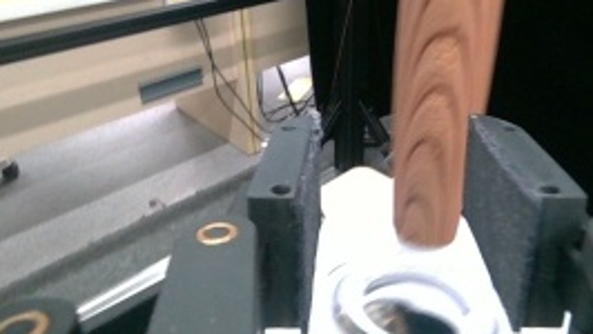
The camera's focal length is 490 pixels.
The surface at 560,18 and the surface at 197,99: distance?
(A) 0.4 m (B) 1.4 m (C) 0.8 m
B
Would you say the surface at 134,38 or the surface at 18,181 is farther from the camera?
(A) the surface at 18,181 (B) the surface at 134,38
A
Can you measure the surface at 18,181 to the surface at 567,141?
(A) 0.5 m (B) 0.9 m (C) 1.8 m (D) 0.2 m
C
